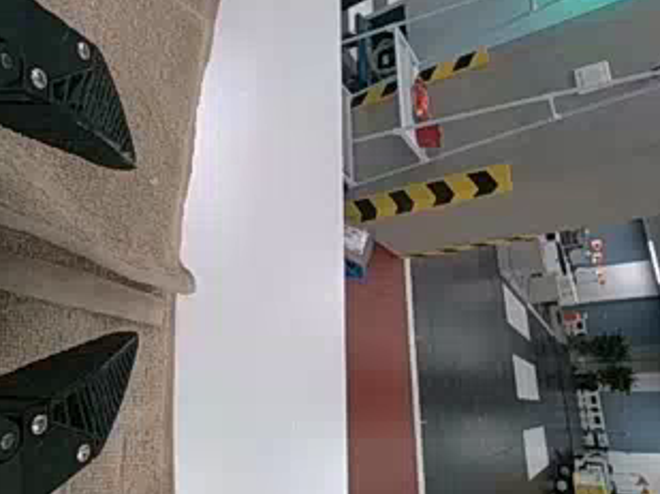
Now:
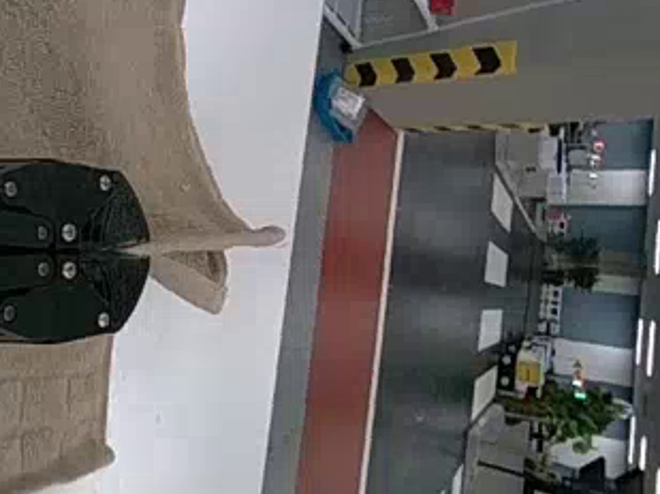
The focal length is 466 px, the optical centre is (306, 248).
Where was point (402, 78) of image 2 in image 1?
[402, 208]
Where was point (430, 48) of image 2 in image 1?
[425, 178]
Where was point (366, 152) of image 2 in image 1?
[376, 284]
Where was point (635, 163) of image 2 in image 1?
[636, 255]
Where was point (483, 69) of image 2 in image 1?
[481, 191]
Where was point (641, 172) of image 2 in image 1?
[644, 262]
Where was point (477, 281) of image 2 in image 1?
[510, 399]
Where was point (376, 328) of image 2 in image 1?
[416, 472]
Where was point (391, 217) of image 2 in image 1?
[411, 344]
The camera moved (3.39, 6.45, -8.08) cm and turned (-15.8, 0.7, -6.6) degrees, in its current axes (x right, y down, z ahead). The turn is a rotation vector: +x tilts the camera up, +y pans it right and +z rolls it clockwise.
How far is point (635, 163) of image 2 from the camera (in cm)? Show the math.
In image 1: (636, 255)
Lens distortion: small
Corrected for the turn = (636, 255) rotated by (15.8, -0.7, 6.6) degrees = (639, 163)
Disparity in x = 639 − 635 = 4 px, too small to triangulate
Depth by eye ≈ 1221.3 cm
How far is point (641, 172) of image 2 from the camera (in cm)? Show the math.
In image 1: (644, 262)
Lens distortion: small
Corrected for the turn = (644, 262) rotated by (15.8, -0.7, 6.6) degrees = (645, 172)
Disparity in x = 645 − 641 = 4 px, too small to triangulate
Depth by eye ≈ 1219.1 cm
